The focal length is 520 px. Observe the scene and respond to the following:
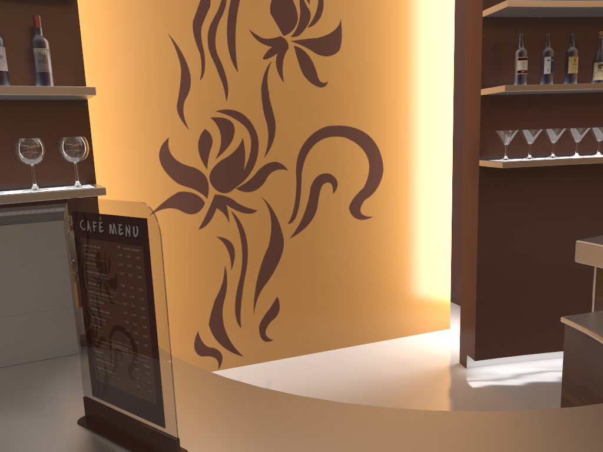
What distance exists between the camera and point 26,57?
2.26 m

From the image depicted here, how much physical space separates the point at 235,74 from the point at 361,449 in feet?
9.56

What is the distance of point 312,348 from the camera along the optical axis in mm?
3867

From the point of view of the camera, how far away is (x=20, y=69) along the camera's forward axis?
2253 mm

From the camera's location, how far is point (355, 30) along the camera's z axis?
3600mm

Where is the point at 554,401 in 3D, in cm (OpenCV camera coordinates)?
(149, 104, 308)

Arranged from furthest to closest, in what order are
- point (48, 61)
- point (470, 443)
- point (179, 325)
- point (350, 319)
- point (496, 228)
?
point (350, 319)
point (179, 325)
point (496, 228)
point (48, 61)
point (470, 443)

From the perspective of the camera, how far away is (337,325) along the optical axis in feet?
12.8

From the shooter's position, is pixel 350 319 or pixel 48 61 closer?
pixel 48 61

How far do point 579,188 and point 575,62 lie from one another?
0.80m

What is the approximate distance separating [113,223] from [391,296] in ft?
11.1

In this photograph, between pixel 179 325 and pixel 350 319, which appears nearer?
pixel 179 325

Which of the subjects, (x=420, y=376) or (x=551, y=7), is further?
(x=420, y=376)

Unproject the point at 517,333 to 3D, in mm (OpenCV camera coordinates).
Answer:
(1425, 710, 3449)

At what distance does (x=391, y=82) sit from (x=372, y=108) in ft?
0.77

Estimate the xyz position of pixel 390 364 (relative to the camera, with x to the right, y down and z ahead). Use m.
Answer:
(0.62, 0.97, 3.65)

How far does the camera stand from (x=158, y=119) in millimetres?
3263

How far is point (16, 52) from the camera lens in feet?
7.34

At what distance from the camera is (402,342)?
4008 mm

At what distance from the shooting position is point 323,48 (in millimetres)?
3544

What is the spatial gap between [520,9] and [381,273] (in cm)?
199

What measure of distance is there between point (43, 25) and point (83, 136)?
0.50m

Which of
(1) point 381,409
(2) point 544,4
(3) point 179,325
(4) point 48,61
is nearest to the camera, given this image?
(1) point 381,409
